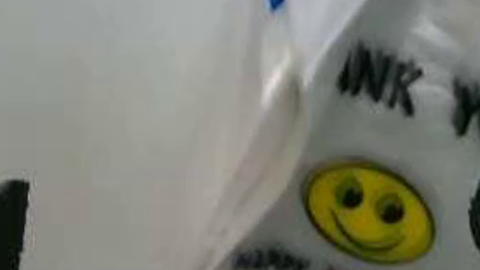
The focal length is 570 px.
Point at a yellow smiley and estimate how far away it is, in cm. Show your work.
Position in the image: (360, 204)
Edges: (307, 181), (431, 244)
Span in the image = sqrt((431 - 307)^2 + (244 - 181)^2) = 139 px
Real span: about 11.4 cm
Distance = focal length * real span / span in the image = 570 * 11.4 / 139 = 46.7 cm
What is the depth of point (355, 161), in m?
0.479
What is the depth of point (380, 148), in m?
0.474
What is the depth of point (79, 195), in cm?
46.3
